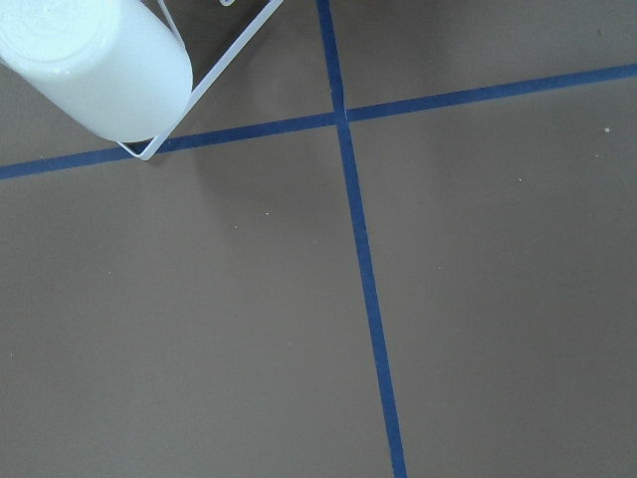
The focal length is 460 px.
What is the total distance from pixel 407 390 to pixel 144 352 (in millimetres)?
200

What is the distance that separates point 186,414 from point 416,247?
0.214 meters

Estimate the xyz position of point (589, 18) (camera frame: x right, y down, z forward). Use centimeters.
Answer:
(20.6, -17.0, 35.1)

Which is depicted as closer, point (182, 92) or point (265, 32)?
point (182, 92)

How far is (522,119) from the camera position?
1.150 feet

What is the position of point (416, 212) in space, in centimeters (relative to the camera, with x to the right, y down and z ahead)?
(7.4, -2.2, 35.0)

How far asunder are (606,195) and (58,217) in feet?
1.363

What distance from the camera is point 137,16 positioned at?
8.25 inches

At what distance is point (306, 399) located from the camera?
348 millimetres

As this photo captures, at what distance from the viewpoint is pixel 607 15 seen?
351mm

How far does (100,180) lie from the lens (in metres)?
0.351

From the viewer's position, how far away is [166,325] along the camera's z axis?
34.9 cm

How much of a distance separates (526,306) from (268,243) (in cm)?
20.0

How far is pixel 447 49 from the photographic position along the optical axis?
351mm

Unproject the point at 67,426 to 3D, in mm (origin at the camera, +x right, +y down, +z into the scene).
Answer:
(-190, 140, 348)

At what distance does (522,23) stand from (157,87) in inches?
10.91

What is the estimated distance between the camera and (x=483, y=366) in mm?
348

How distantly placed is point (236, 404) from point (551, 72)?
1.138ft

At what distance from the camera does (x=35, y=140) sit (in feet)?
1.152

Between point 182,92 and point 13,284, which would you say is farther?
point 13,284
